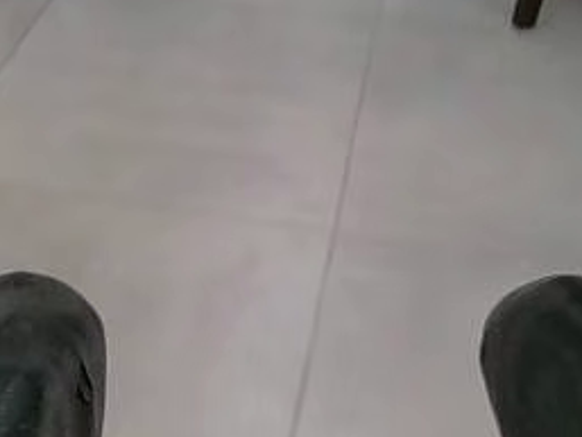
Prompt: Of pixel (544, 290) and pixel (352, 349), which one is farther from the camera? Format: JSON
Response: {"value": "pixel (352, 349)"}

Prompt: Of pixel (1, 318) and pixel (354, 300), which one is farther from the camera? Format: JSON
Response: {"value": "pixel (354, 300)"}

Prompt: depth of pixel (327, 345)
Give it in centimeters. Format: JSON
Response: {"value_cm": 99.8}

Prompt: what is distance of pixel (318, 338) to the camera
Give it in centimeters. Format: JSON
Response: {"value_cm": 100.6}

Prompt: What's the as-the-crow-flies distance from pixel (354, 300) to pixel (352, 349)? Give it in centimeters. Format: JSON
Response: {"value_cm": 7.2}

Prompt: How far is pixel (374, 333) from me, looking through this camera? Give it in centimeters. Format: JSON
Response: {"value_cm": 101.5}

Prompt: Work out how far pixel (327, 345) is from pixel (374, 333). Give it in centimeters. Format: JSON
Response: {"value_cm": 5.6}

